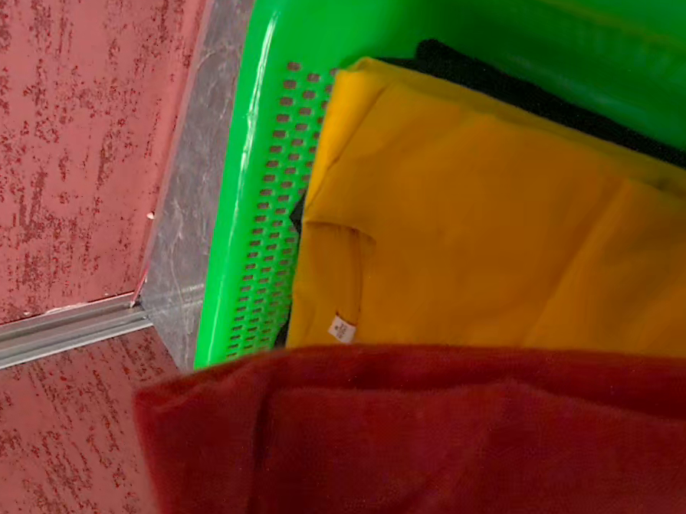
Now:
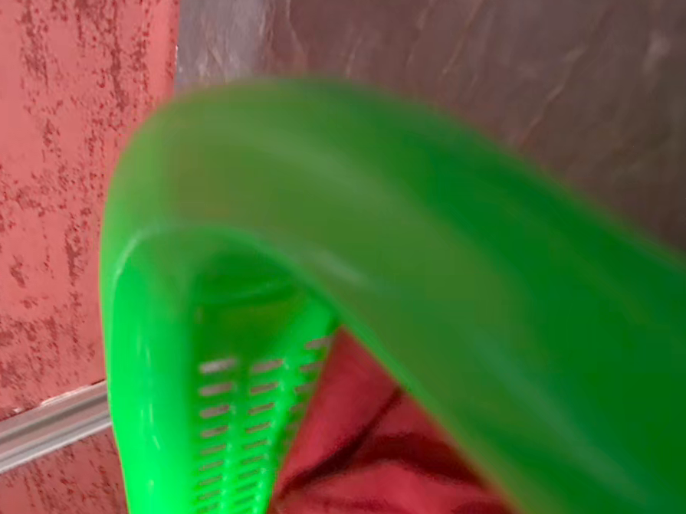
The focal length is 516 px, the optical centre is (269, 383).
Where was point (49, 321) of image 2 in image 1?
[73, 221]
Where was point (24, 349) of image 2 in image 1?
[48, 246]
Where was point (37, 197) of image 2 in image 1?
[93, 99]
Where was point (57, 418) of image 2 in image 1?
[60, 324]
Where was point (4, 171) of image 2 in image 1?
[78, 72]
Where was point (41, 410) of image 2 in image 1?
[44, 317]
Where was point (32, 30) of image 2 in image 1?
out of view
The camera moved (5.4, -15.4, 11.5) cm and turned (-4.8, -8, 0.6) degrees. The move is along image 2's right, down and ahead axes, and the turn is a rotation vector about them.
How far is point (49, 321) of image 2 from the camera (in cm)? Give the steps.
In image 1: (73, 221)
Lens distortion: small, but non-square pixels can throw off triangulation
Depth ≈ 43.2 cm
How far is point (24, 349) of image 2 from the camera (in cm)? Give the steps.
In image 1: (48, 246)
Lens distortion: small, but non-square pixels can throw off triangulation
Depth ≈ 44.6 cm
